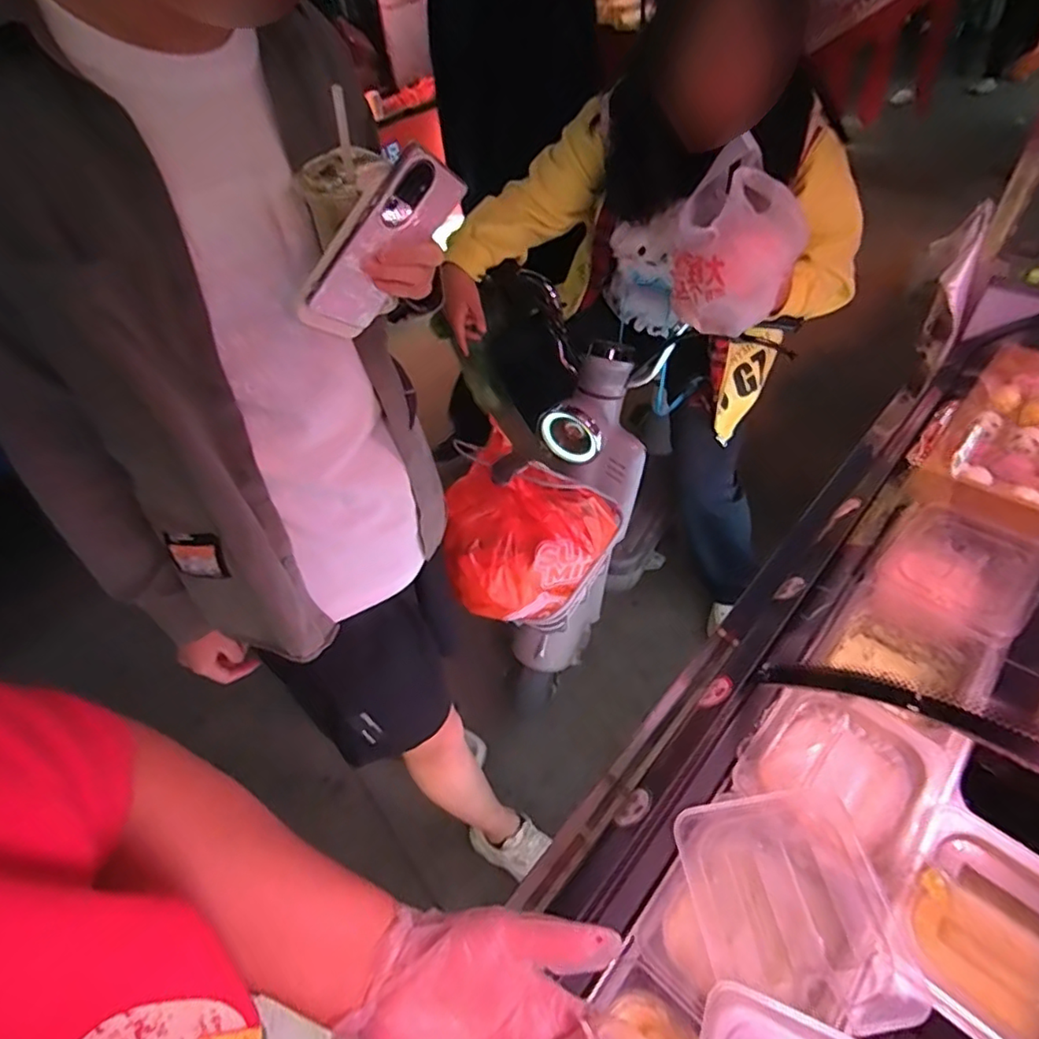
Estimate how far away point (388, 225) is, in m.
0.52
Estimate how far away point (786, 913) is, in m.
0.51
